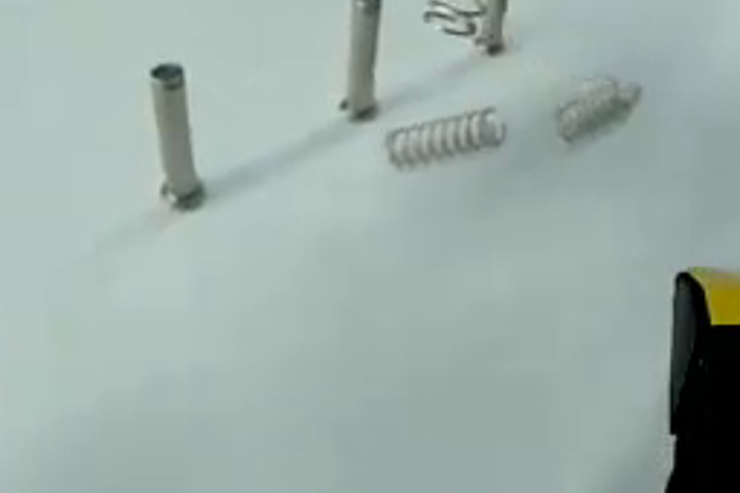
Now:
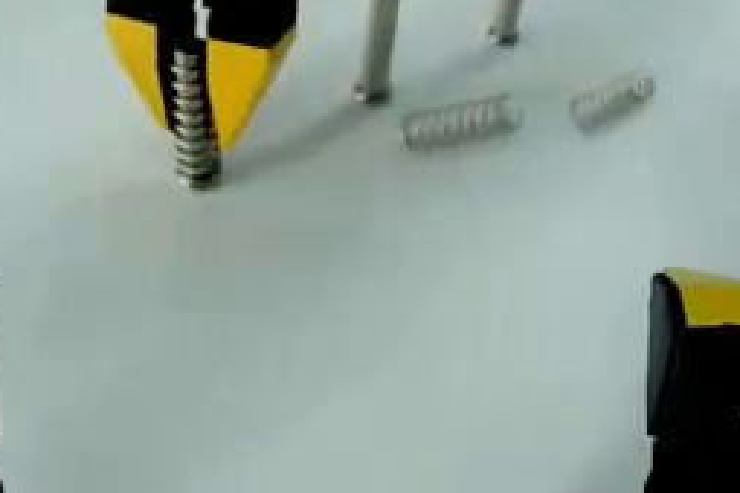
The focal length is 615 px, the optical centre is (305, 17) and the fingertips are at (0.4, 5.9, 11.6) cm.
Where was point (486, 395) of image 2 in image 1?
[475, 404]
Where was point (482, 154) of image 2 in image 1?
[466, 168]
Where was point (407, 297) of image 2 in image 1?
[392, 310]
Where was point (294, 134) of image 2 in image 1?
[278, 152]
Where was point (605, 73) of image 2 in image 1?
[590, 80]
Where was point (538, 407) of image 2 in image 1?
[530, 414]
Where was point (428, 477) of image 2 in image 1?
[421, 484]
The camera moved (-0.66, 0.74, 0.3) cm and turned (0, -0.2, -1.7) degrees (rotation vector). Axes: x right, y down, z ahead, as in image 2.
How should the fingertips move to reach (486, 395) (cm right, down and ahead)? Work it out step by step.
Match in image 1: (475, 404)
Lens distortion: too large to triangulate
Depth ≈ 14.3 cm
Right of the camera ≈ 5.0 cm
Down from the camera ≈ 10.6 cm
Offset = (right, down, depth) − fingertips = (5.0, 10.6, 14.3) − (0.4, 5.9, 11.6) = (4.6, 4.7, 2.7) cm
If I closed now, would that point be between the fingertips? no
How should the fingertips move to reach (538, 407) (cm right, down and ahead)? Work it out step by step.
Match in image 1: (530, 414)
Lens distortion: too large to triangulate
Depth ≈ 13.9 cm
Right of the camera ≈ 6.6 cm
Down from the camera ≈ 11.0 cm
Offset = (right, down, depth) − fingertips = (6.6, 11.0, 13.9) − (0.4, 5.9, 11.6) = (6.2, 5.1, 2.3) cm
If I closed now, would that point be between the fingertips? no
